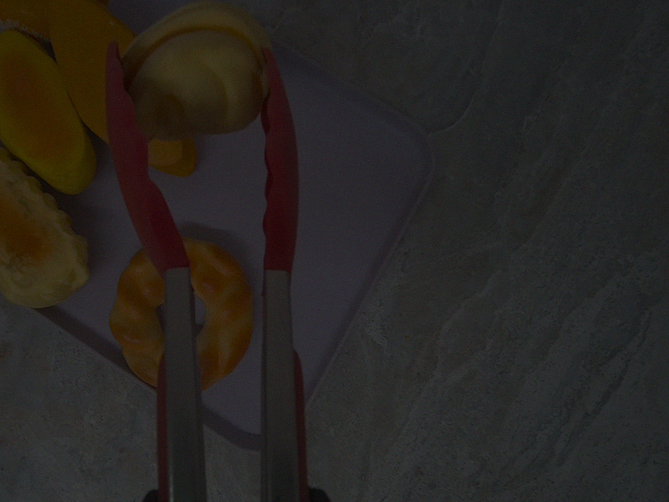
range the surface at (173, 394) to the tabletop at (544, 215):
35 cm.
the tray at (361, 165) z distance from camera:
34 cm.
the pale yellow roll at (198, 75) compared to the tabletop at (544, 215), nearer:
The pale yellow roll.
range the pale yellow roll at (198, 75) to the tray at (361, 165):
21 cm.
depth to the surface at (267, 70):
14 cm.
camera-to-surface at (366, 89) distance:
35 cm.
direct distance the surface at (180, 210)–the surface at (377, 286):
16 cm.
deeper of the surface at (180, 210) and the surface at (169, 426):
The surface at (180, 210).
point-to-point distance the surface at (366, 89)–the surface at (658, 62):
24 cm.
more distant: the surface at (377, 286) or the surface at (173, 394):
The surface at (377, 286).
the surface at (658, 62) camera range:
42 cm.
